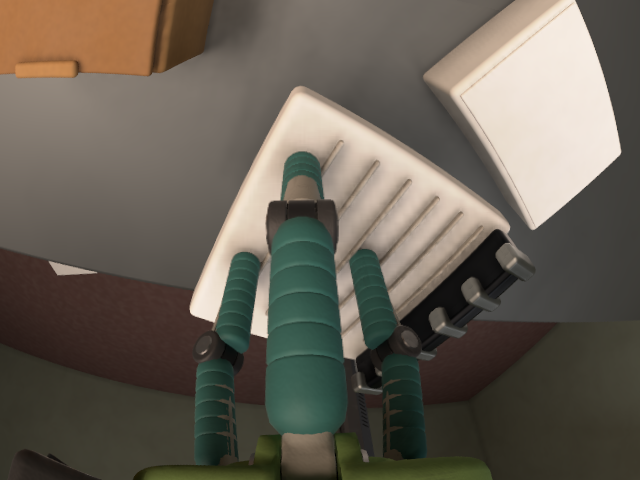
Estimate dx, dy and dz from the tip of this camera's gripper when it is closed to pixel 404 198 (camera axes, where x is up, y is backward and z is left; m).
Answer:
(0.022, -0.002, -0.043)

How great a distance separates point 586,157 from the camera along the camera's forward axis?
219mm

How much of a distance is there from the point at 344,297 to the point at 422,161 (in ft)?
0.27

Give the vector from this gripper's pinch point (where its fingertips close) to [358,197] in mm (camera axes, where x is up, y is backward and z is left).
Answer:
(22, 0, -23)

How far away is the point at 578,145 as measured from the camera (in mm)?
212

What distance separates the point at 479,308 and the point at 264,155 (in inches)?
4.88

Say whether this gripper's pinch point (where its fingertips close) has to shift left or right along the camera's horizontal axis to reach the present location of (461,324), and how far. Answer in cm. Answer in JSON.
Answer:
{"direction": "right", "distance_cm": 8.0}

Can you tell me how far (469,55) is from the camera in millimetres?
193

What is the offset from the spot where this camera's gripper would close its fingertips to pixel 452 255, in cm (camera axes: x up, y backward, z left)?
(-0.4, -2.3, -7.4)

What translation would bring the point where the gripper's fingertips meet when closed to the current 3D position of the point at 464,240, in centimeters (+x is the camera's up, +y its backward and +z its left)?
(0.4, -2.0, -8.0)

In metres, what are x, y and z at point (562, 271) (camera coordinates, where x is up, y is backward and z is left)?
(-0.051, -0.420, -0.394)

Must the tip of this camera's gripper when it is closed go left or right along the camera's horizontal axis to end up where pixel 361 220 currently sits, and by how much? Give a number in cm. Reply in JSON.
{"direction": "right", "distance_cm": 2.5}

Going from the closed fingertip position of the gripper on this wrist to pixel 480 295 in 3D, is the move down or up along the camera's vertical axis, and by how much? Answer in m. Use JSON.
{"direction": "down", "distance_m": 0.022}

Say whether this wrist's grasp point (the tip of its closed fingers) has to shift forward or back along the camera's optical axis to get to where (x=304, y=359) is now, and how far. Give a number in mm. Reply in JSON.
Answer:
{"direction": "back", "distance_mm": 85}

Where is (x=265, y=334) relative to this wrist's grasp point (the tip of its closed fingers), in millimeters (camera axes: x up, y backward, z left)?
(-54, -58, 27)

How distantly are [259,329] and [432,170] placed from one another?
132 mm

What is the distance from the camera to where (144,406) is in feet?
6.60

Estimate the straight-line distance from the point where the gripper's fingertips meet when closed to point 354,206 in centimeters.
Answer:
2.8

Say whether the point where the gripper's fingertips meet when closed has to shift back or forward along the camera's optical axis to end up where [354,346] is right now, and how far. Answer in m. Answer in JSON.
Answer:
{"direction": "forward", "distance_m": 0.073}

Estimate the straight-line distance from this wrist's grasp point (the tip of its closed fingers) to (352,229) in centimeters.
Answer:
2.5
